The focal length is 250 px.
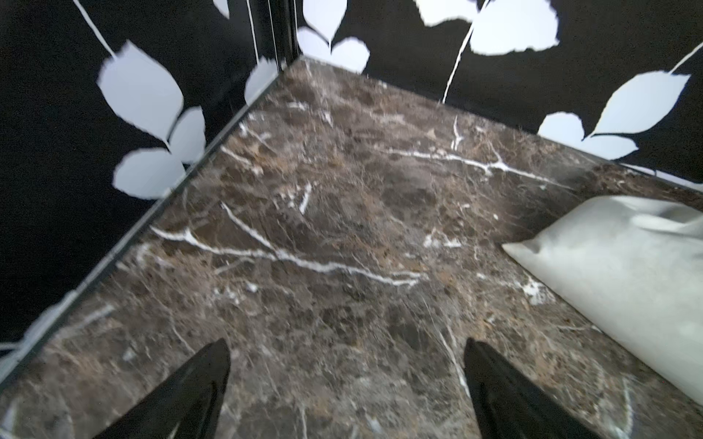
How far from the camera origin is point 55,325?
0.684 feet

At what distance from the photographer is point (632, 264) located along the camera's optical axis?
0.635 ft

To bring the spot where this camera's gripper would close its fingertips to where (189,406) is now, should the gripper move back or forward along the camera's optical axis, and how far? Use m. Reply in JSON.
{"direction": "back", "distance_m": 0.020}

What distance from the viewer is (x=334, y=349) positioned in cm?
21.9

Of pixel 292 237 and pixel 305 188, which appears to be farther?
pixel 305 188

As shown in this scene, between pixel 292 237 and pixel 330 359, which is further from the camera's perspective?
pixel 292 237

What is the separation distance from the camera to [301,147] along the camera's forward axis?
32.9cm

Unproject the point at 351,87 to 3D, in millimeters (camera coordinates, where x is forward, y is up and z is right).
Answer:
(401, 192, 10)

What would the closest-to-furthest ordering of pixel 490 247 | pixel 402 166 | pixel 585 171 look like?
pixel 490 247 → pixel 402 166 → pixel 585 171

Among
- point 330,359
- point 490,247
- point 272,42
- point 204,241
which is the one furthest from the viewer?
point 272,42

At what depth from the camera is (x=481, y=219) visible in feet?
0.985

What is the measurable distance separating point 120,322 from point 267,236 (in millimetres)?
139

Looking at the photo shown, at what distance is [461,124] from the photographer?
1.251 feet

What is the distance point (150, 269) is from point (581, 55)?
562mm

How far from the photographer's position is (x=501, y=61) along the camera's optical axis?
1.179 feet

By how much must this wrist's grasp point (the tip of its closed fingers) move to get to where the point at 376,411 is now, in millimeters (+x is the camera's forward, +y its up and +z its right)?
(105, -101, 25)

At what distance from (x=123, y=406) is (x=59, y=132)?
0.217m

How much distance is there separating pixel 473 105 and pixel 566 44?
0.126 metres

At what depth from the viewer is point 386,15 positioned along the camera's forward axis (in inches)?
14.49

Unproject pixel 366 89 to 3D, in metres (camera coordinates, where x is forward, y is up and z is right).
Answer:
(0.402, 0.189, 0.034)

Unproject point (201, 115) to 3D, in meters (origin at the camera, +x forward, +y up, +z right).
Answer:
(0.335, 0.125, -0.195)

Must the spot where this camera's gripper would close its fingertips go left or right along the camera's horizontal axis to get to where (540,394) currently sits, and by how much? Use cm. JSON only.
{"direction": "right", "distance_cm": 5.2}

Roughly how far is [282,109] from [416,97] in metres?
0.215

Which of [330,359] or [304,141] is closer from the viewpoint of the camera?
[330,359]

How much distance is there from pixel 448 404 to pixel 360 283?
0.390ft

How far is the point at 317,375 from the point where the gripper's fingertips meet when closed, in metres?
0.140

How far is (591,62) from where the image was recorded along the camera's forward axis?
0.323 metres
